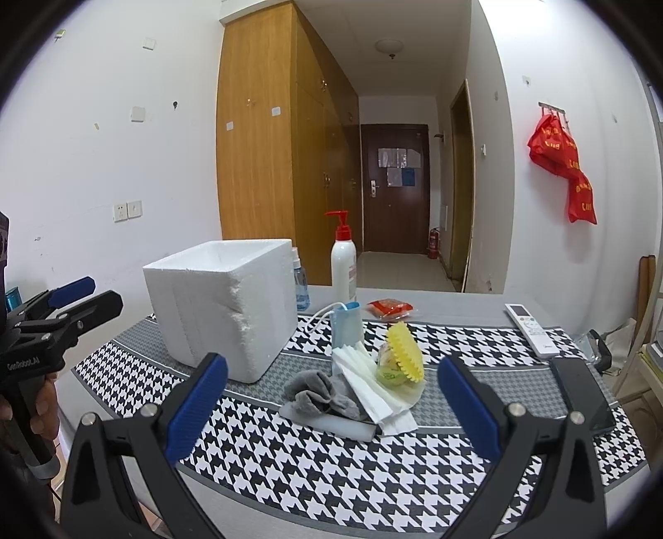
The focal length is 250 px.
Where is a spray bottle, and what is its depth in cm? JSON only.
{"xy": [344, 251], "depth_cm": 43.4}
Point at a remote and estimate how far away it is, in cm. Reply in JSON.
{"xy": [535, 333], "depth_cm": 33.0}
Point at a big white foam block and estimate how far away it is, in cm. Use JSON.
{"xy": [224, 298], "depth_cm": 26.6}
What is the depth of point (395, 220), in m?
3.734
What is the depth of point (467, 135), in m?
2.088
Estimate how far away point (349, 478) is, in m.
0.182
